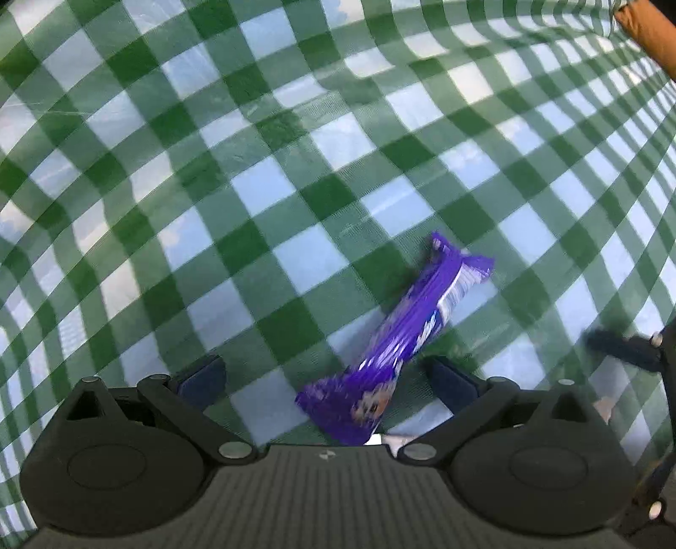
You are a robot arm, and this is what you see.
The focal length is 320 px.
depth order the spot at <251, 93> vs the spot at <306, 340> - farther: spot at <251, 93>
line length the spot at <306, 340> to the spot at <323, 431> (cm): 5
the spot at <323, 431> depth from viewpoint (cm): 14
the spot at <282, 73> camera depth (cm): 19
